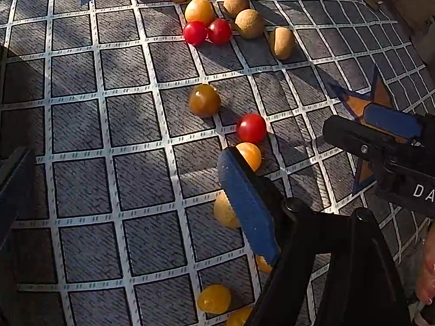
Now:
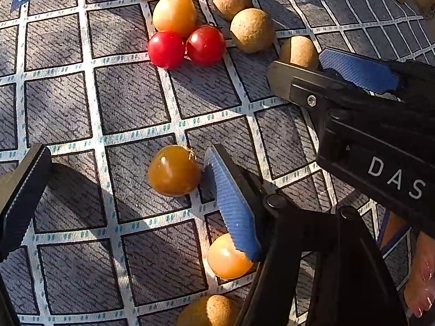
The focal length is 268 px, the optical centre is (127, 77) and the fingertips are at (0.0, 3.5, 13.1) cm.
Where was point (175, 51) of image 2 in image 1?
[201, 34]
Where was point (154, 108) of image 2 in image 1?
[188, 68]
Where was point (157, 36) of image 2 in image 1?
[188, 24]
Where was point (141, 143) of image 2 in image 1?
[181, 88]
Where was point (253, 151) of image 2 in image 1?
[252, 96]
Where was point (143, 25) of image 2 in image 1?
[177, 19]
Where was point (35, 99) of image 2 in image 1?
[108, 61]
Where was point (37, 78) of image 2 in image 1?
[109, 48]
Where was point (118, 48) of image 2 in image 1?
[162, 32]
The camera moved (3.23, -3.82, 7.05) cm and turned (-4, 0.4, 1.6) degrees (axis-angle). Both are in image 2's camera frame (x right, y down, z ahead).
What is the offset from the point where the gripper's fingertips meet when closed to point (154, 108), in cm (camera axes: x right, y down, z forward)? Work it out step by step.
Same point in image 1: (188, 68)
Lens distortion: small
Without the rotation = (188, 68) rotated by (4, -0.4, -1.6) degrees = (186, 48)
Disparity in y = 48 - 108 = -60 px
Pixels from centre = 48 - 77 = -29 px
Depth = (focal length * move down - pixels from centre * move ahead) / disparity = (268 * (-3.82) - (-29) * 7.05) / (-60) = (-1023.76 - (-204.45)) / (-60) = -819.31 / (-60) = 13.7 cm
Right of the camera = (x - centre x) * depth / focal length = (154 - 127) * 13.7 / 268 = 1.4 cm
Down from the camera = (y - centre y) * depth / focal length = (108 - 77) * 13.7 / 268 = 1.6 cm
Offset = (right, down, depth) - fingertips = (1.4, 1.6, 13.7) - (0.0, 3.5, 13.1) = (1.4, -1.9, 0.6) cm
Between the fingers? maybe
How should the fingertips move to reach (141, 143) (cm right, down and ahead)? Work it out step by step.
Same point in image 1: (181, 88)
Lens distortion: small
Without the rotation = (181, 88) rotated by (4, -0.4, -1.6) degrees = (179, 68)
Disparity in y = 68 - 143 = -75 px
Pixels from centre = 68 - 77 = -9 px
Depth = (focal length * move down - pixels from centre * move ahead) / disparity = (268 * (-3.82) - (-9) * 7.05) / (-75) = (-1023.76 - (-63.45)) / (-75) = -960.31 / (-75) = 12.8 cm
Right of the camera = (x - centre x) * depth / focal length = (141 - 127) * 12.8 / 268 = 0.7 cm
Down from the camera = (y - centre y) * depth / focal length = (143 - 77) * 12.8 / 268 = 3.2 cm
Offset = (right, down, depth) - fingertips = (0.7, 3.2, 12.8) - (0.0, 3.5, 13.1) = (0.7, -0.3, -0.3) cm
Between the fingers? yes
